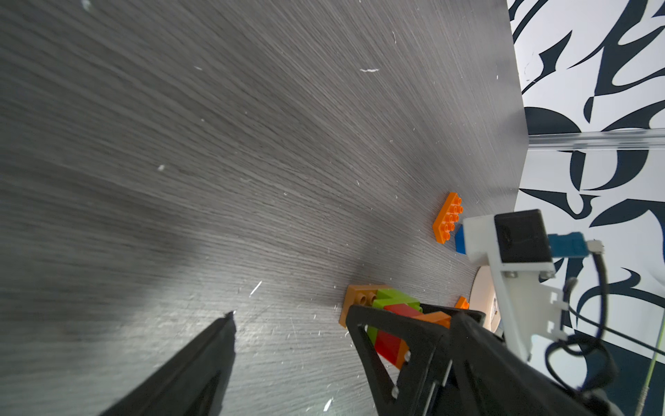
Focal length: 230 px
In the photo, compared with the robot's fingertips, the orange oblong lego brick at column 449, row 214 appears higher.
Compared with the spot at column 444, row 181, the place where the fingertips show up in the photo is lower.
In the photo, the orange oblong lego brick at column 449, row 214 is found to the right of the gripper.
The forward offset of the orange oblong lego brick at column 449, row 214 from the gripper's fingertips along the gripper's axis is 21.3 cm.
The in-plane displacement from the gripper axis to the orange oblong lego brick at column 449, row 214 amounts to 15.3 cm right and 7.1 cm down.
